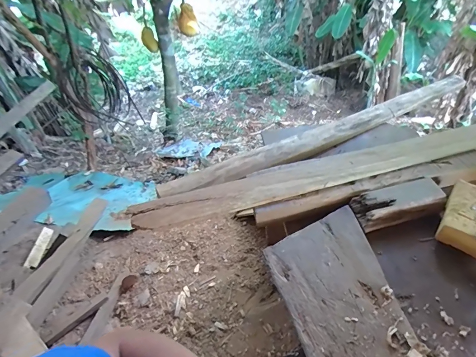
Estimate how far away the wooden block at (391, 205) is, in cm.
52.0
